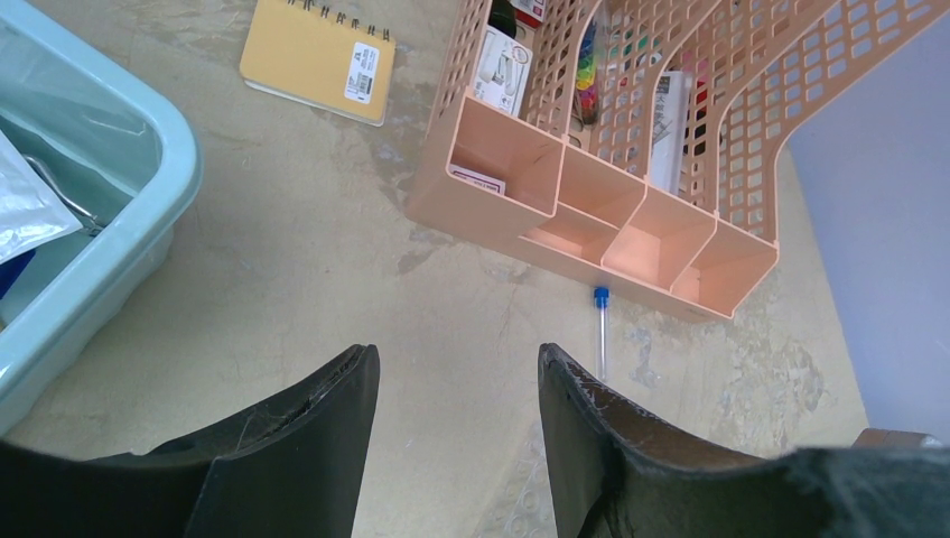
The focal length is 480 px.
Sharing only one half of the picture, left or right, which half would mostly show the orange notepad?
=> left
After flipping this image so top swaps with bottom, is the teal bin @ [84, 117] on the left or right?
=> left
